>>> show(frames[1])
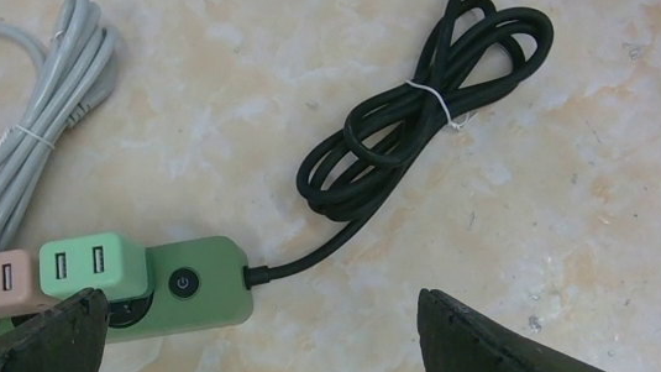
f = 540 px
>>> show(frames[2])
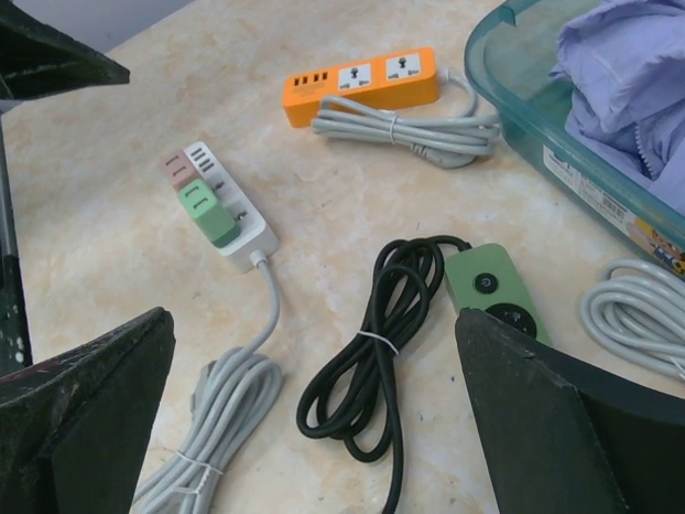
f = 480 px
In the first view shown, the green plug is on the left.
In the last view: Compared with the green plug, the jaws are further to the right in the image.
